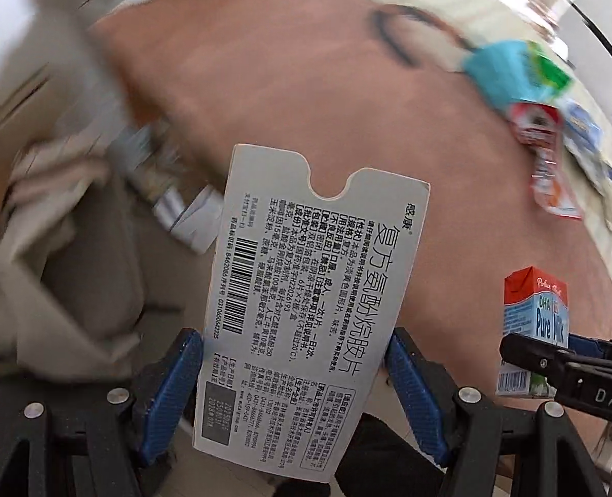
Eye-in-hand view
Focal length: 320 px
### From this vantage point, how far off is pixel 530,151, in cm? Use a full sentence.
In this image, the depth of pixel 530,151 is roughly 33.1 cm.

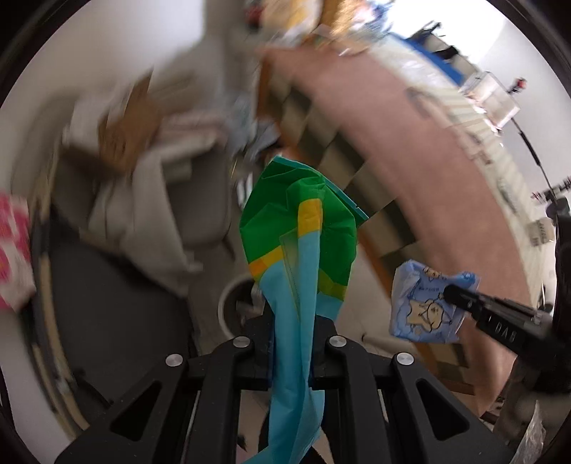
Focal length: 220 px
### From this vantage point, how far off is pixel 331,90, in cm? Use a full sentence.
In this image, the depth of pixel 331,90 is roughly 33.3 cm.

